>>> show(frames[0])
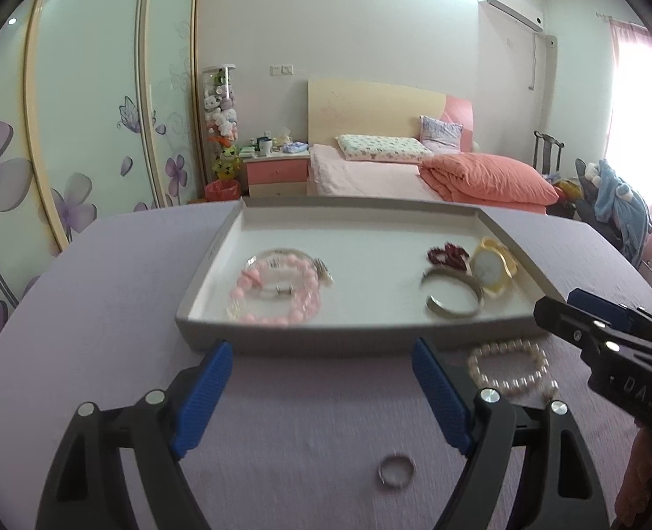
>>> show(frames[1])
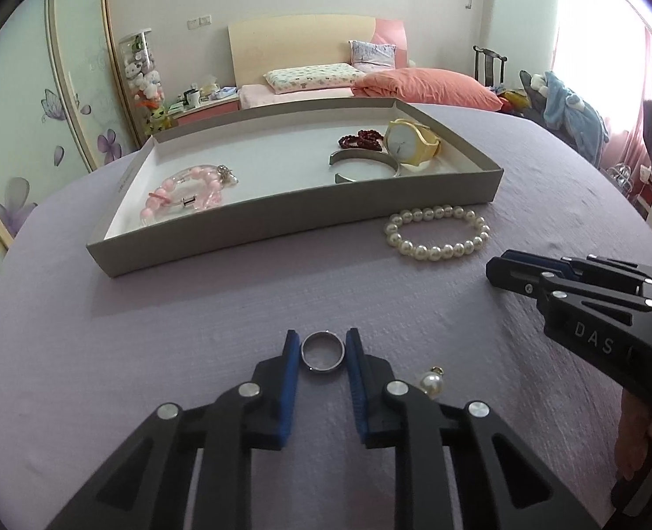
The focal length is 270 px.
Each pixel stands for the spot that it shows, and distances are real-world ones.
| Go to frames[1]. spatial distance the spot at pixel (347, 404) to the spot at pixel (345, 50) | 2387 millimeters |
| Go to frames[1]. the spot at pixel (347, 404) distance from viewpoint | 109 millimeters |
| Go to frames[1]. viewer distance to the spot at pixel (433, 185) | 174 millimeters |
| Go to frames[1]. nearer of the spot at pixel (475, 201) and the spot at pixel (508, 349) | The spot at pixel (508, 349) |
